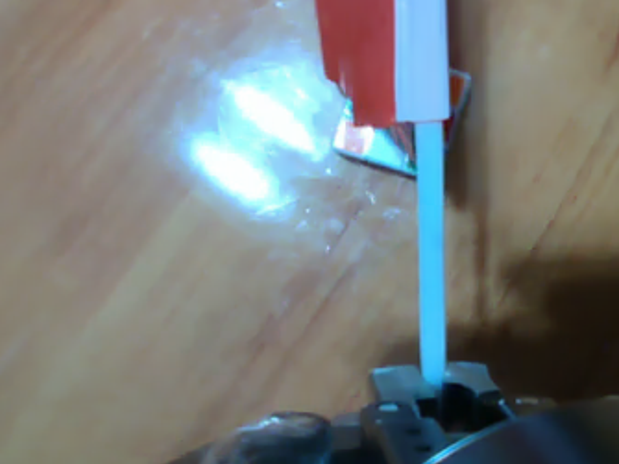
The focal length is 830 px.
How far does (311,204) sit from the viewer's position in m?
0.472

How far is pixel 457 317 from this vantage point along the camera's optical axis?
0.470m

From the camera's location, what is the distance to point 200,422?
48.3 cm

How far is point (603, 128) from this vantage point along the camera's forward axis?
459 mm

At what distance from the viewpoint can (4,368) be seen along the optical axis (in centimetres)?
48.9

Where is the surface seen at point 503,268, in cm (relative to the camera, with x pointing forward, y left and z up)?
(46.7, -10.7, -2.0)

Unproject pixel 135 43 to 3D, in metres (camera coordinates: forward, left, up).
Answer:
(0.474, 0.100, 0.108)

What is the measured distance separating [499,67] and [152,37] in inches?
7.71

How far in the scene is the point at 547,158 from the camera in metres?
0.462

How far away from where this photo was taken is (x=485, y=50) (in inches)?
18.13

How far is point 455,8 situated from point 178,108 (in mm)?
165

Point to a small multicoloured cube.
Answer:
[392, 139]

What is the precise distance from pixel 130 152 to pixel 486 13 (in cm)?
21.4

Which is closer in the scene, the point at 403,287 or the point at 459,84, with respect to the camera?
the point at 459,84

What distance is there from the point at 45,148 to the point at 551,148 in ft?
0.939

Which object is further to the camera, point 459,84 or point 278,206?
point 278,206

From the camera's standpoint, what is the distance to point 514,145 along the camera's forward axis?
1.517ft
